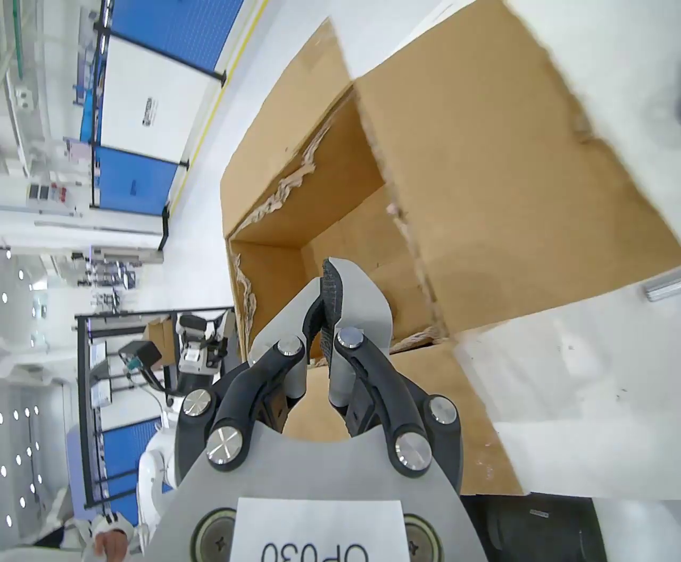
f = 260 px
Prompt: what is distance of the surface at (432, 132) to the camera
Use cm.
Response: 18.3 centimetres

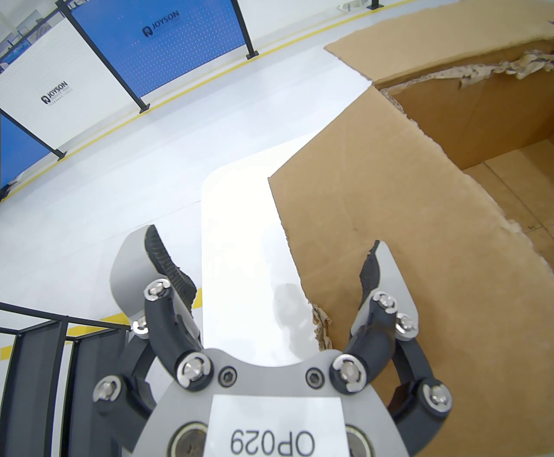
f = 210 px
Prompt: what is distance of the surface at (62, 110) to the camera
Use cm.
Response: 218.5 centimetres

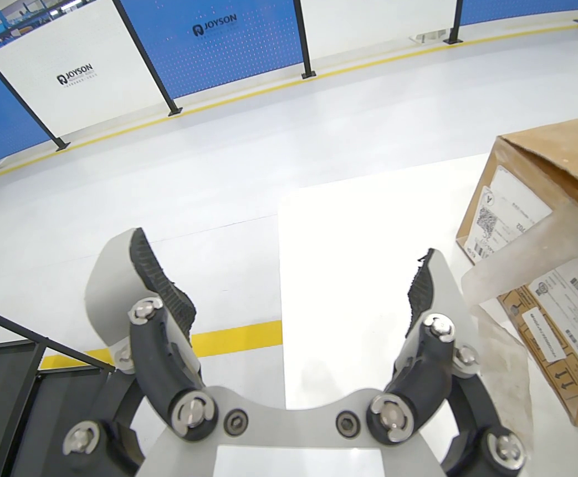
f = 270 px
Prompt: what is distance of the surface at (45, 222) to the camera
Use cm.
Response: 185.7 centimetres

